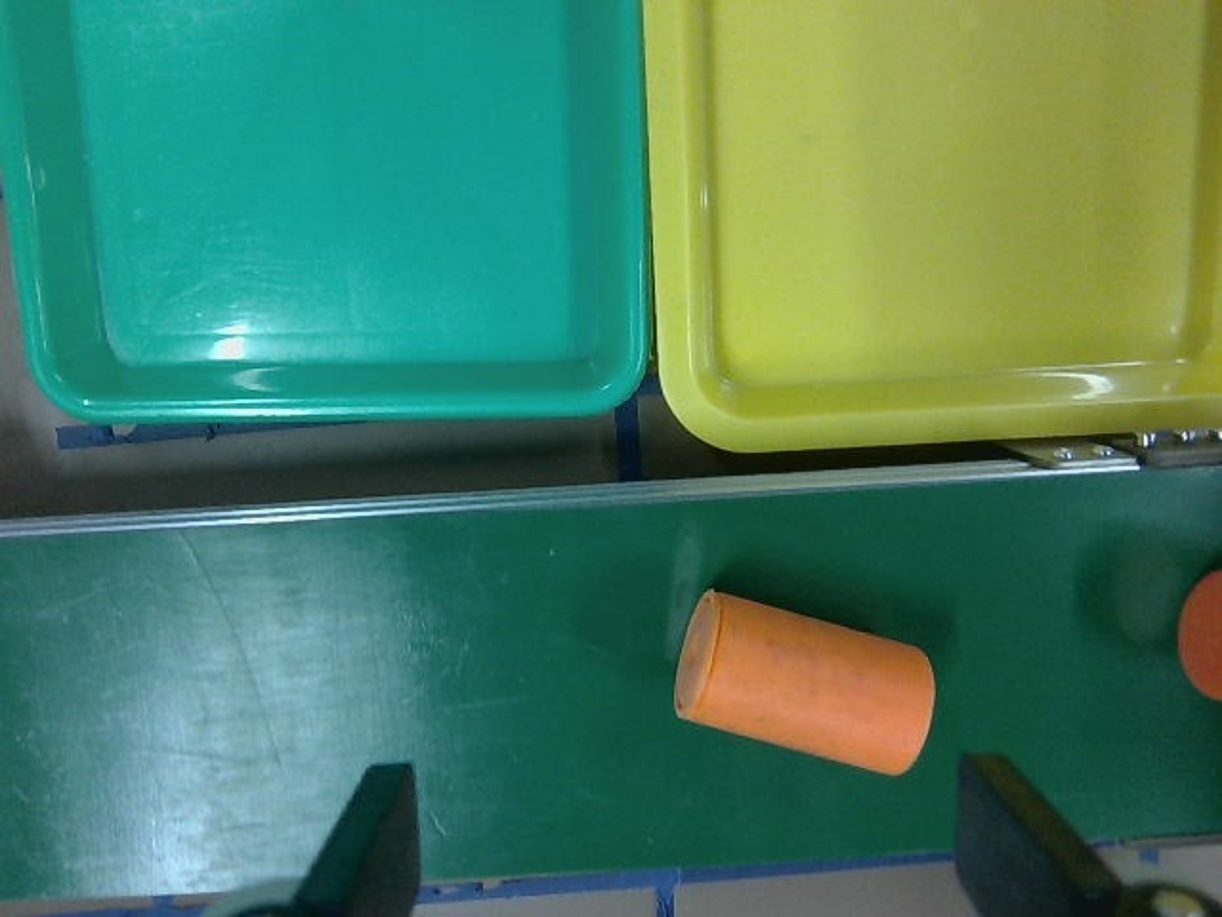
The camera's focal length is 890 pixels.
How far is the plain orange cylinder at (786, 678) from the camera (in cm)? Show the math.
Physical span ≈ 8.9 cm
Edge pixels: (683, 650), (931, 719)
Apparent span = sqrt((931 - 683)^2 + (719 - 650)^2) = 257 px
Depth = focal length * physical span / apparent span = 890 * 8.9 / 257 = 30.8 cm
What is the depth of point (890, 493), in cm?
32.4
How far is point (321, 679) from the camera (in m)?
0.337
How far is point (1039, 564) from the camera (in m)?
0.329
